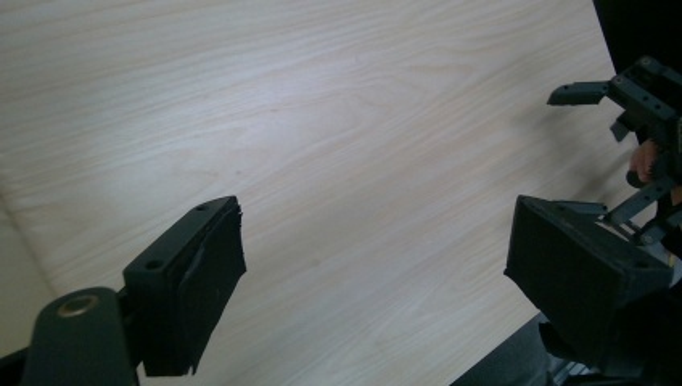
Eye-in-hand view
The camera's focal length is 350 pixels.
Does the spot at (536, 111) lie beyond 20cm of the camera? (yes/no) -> Yes.
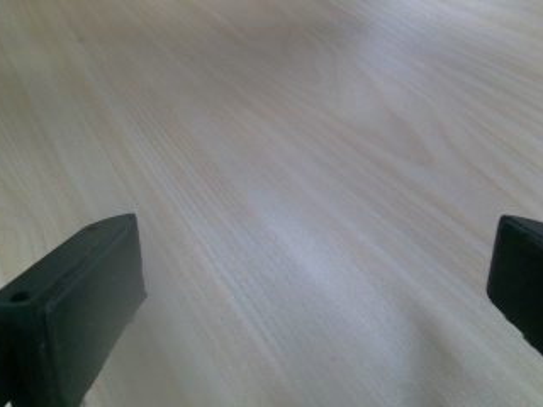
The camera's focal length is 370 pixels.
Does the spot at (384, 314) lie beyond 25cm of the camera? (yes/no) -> No.
